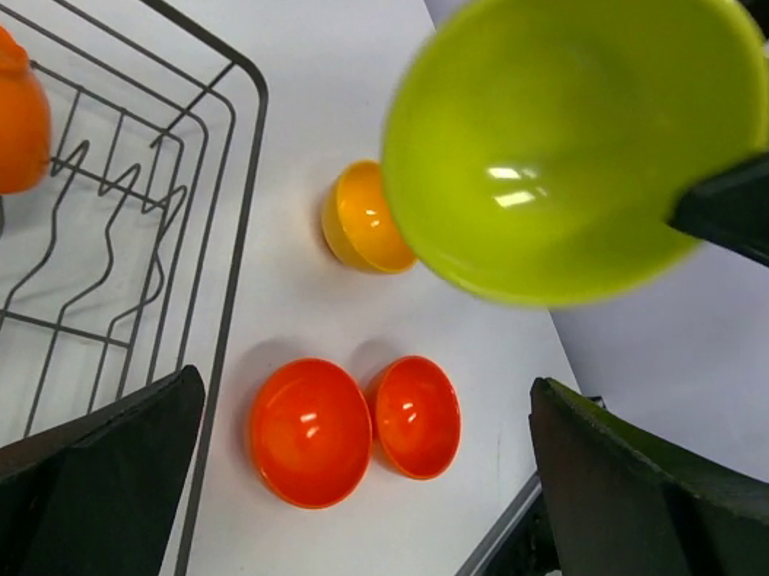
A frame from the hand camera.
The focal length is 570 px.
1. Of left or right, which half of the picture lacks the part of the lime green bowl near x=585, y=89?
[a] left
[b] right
a
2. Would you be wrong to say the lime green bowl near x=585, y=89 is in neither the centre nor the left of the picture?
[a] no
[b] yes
a
